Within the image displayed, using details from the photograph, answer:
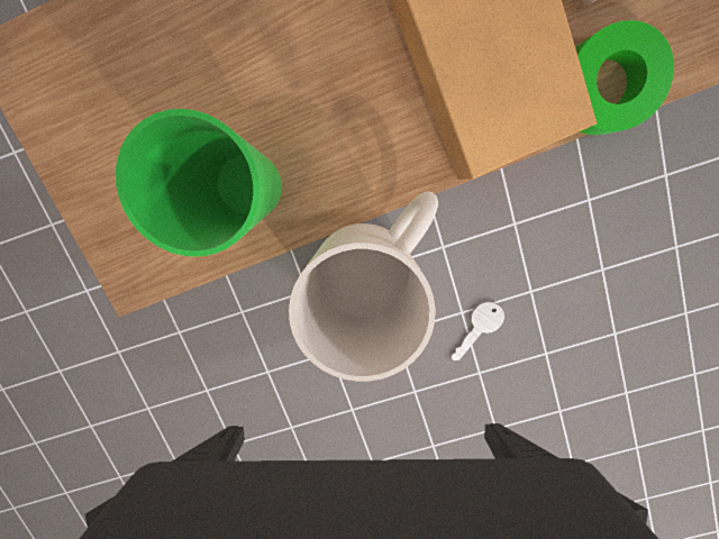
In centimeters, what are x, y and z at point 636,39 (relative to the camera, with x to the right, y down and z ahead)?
(17.4, -14.4, 22.9)

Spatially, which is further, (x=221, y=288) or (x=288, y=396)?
(x=288, y=396)

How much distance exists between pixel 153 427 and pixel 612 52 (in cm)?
44.8

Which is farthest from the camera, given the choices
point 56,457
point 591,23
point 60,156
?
point 56,457

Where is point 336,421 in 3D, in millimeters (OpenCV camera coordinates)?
(-20, 132, 316)

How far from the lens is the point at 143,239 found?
0.923 ft

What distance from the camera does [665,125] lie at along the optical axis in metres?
0.26

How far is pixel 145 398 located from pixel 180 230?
0.19 meters

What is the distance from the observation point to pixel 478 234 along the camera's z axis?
277mm

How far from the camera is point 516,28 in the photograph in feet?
0.69

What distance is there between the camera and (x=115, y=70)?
25.4 cm

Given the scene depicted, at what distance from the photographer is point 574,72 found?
0.21 meters

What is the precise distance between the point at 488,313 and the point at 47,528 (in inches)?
17.91

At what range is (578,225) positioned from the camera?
275 millimetres

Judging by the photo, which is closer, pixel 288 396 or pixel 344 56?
pixel 344 56

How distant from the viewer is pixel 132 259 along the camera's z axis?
28.5 centimetres

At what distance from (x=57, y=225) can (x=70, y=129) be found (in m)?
0.07
